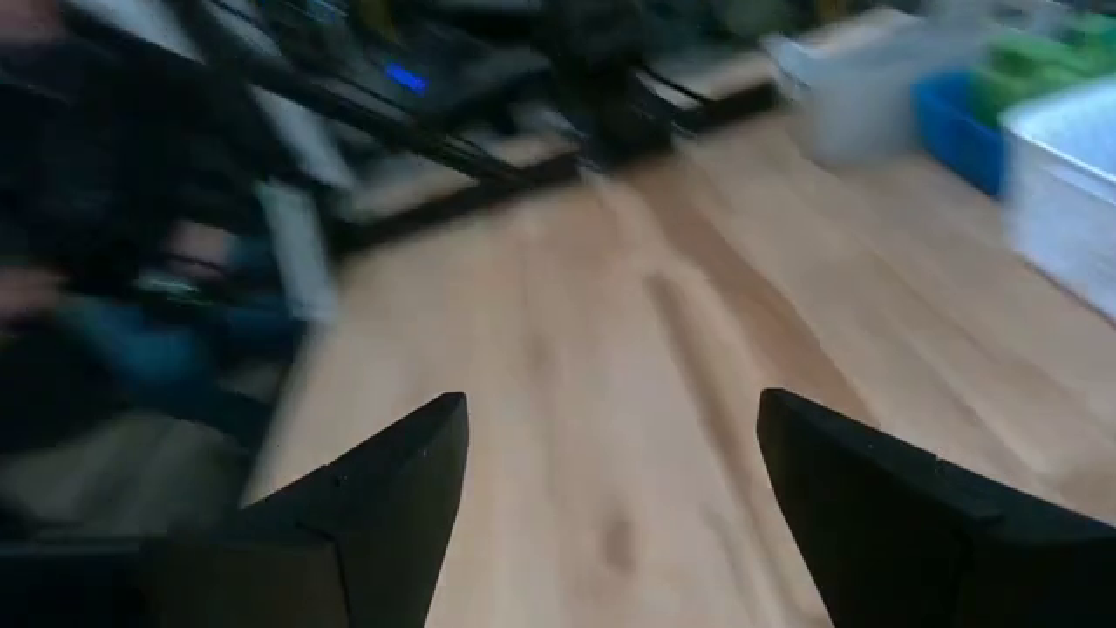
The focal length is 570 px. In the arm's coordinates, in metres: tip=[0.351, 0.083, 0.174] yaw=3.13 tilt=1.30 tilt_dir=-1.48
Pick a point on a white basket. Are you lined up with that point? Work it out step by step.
White basket: pixel (1059, 218)
Spot straight below the gripper: below the picture
Gap right in the picture ~ 0.226 m
Gap up in the picture ~ 0.204 m
Picture right, in the arm's axes = (cos(yaw), sin(yaw)) = (cos(3.13), sin(3.13)) = (-1.000, 0.012)
Picture up, in the arm's axes = (-sin(yaw), cos(yaw)) = (-0.012, -1.000)
Move = gap right * picture right + gap up * picture up = 0.226 * (-1.000, 0.012) + 0.204 * (-0.012, -1.000) = (-0.228, -0.201) m
Goal = tip + move = (0.351, 0.083) + (-0.228, -0.201) = (0.123, -0.118) m
Distance to move = sqrt((-0.228)**2 + (-0.201)**2) = 0.304 m
Lined up (within 0.02 m)? 0.304 >= 0.02, so no
